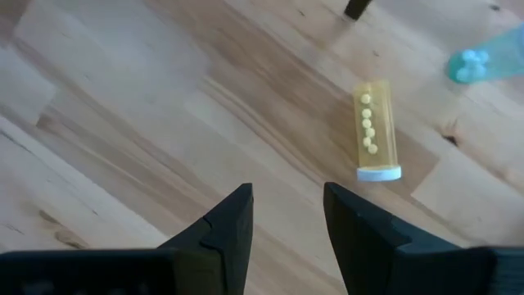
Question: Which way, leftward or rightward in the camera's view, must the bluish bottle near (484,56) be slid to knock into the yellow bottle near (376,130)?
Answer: leftward

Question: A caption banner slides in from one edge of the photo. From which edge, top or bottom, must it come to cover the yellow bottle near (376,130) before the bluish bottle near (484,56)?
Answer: bottom

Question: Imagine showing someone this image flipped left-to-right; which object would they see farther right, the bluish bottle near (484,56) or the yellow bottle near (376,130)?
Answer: the yellow bottle

